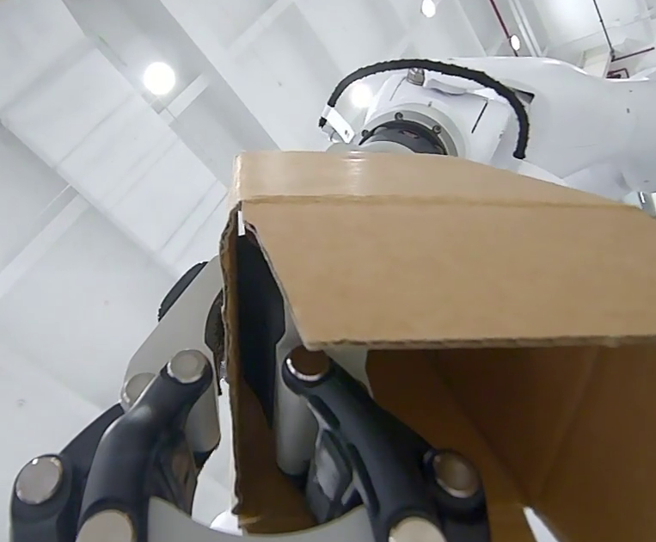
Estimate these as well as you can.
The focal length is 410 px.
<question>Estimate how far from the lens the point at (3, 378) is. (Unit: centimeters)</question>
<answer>approx. 251.9 centimeters</answer>
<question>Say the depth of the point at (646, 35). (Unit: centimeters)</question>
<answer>approx. 546.6 centimeters</answer>
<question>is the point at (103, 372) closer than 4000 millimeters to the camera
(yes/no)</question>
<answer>yes</answer>
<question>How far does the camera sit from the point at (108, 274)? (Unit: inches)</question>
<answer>approx. 111.7 inches</answer>
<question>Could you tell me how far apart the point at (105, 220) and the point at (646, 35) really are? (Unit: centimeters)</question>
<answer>approx. 685.1 centimeters</answer>
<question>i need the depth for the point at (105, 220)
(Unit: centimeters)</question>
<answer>approx. 280.4 centimeters</answer>
